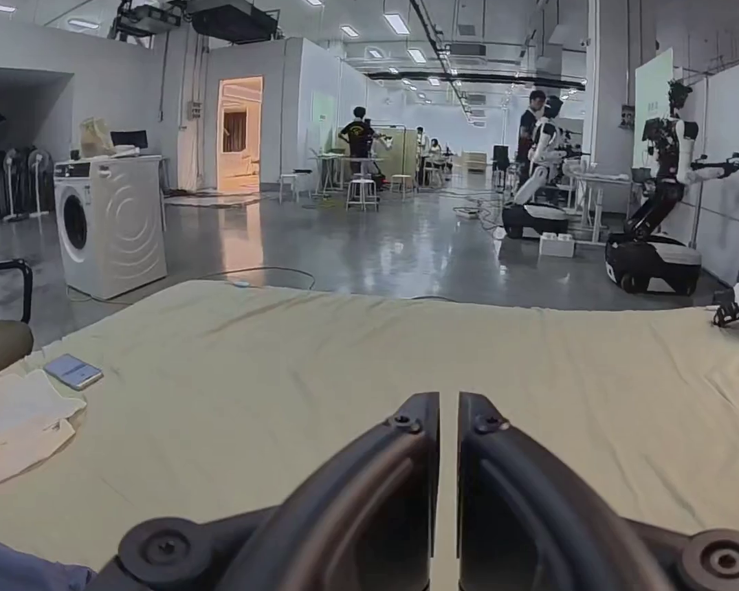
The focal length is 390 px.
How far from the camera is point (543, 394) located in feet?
1.993

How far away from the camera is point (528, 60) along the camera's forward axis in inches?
235.65

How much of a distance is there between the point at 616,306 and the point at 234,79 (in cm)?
731.5

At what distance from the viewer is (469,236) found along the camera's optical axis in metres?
3.996

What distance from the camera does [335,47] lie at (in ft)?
22.308

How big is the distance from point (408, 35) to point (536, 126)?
436.1 cm

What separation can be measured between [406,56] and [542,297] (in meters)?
6.254

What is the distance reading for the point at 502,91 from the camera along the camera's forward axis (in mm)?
6021

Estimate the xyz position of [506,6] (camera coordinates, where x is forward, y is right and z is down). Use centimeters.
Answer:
(573.7, 242.0, -556.3)

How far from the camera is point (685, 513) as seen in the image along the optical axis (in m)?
0.317

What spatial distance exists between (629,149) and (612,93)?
900 mm

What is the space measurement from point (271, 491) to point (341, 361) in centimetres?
33.1

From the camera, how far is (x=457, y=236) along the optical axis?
4.001 meters

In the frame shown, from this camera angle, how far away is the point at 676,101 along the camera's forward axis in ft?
6.040

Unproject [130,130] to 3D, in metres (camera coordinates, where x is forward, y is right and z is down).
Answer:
(5.996, -4.550, -2.730)

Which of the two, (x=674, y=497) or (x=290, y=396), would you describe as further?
(x=290, y=396)

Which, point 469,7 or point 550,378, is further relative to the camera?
point 469,7

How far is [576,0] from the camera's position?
4620mm

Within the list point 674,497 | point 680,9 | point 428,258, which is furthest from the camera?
point 680,9

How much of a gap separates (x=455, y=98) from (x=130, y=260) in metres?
6.112

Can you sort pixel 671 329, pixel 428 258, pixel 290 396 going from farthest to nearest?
pixel 428 258, pixel 671 329, pixel 290 396

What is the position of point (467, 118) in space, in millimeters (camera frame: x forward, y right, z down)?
(6365, 1707, -3196)

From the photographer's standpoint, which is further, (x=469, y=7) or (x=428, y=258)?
(x=469, y=7)
